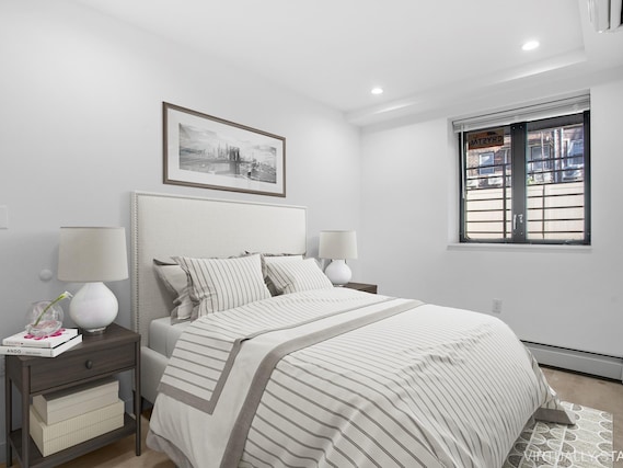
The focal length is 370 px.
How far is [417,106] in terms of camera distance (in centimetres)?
380

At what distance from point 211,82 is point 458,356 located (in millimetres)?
2607

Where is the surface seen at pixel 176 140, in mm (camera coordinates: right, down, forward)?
(-978, -676, 2694)

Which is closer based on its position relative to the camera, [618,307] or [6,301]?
[6,301]

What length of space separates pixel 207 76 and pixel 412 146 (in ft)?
7.34

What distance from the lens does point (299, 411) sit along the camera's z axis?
134 cm

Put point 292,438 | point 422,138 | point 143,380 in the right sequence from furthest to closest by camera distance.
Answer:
point 422,138
point 143,380
point 292,438

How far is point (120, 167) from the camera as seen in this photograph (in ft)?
7.91

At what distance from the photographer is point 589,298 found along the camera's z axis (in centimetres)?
303

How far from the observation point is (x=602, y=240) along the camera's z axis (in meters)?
2.96

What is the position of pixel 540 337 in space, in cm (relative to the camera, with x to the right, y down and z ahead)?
(203, 91, 328)

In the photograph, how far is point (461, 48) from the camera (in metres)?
2.83

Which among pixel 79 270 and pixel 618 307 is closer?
pixel 79 270

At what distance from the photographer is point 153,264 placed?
8.12 ft

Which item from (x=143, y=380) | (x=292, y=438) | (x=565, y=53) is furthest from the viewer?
(x=565, y=53)

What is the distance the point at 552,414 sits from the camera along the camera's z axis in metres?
2.20

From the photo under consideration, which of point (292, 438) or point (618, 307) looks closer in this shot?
point (292, 438)

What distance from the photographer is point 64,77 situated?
85.2 inches

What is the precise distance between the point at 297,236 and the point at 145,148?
156cm

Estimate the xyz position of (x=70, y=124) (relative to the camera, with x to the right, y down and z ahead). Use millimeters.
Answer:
(-1421, -646, 2192)

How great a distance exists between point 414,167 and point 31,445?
12.4 feet

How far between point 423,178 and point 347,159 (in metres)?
0.88

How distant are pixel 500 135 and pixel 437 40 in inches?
56.7
